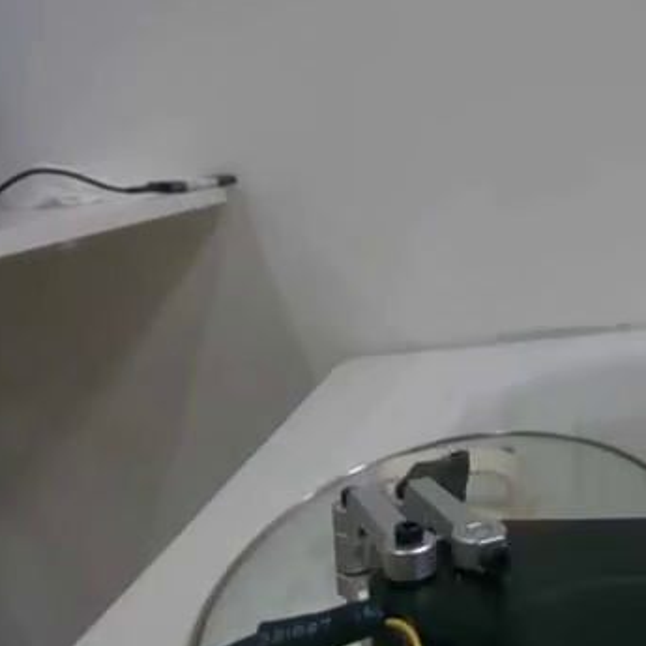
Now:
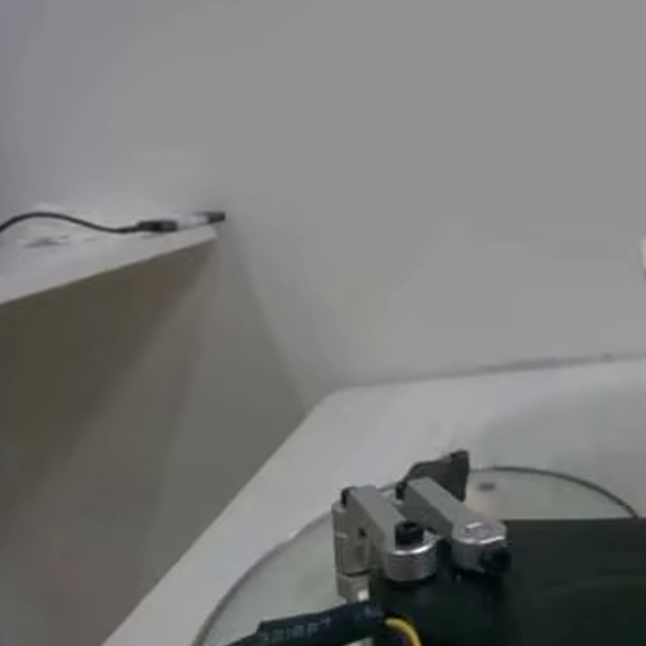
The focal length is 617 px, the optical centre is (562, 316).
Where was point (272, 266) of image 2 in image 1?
[282, 232]
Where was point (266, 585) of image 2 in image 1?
[278, 545]
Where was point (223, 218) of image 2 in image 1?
[234, 181]
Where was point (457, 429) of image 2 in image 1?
[473, 399]
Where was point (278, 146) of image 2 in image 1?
[288, 107]
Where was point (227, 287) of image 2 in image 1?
[237, 253]
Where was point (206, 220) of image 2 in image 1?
[216, 182]
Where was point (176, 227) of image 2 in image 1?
[186, 188]
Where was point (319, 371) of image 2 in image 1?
[330, 340]
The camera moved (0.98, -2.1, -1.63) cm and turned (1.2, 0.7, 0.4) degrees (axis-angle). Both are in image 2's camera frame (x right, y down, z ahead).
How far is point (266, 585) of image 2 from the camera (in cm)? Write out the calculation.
In image 1: (278, 545)
Lens distortion: small
Corrected for the turn = (278, 545) rotated by (-1.2, -0.7, -0.4) degrees = (268, 563)
Disparity in y = 563 - 585 = -22 px
Pixels from centre = 563 - 316 = 247 px
Depth = (focal length · move down - pixels from centre · move ahead) / disparity = (617 · (-2.1) - 247 · (-1.63)) / (-22) = (-1295.7 - (-402.61)) / (-22) = -893.09 / (-22) = 40.6 cm
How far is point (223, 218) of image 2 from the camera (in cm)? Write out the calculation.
In image 1: (234, 181)
Lens distortion: small
Corrected for the turn = (234, 181) rotated by (-1.2, -0.7, -0.4) degrees = (225, 196)
Disparity in y = 196 - 218 = -22 px
Pixels from centre = 196 - 316 = -120 px
Depth = (focal length · move down - pixels from centre · move ahead) / disparity = (617 · (-2.1) - (-120) · (-1.63)) / (-22) = (-1295.7 - 195.6) / (-22) = -1491.3 / (-22) = 67.8 cm
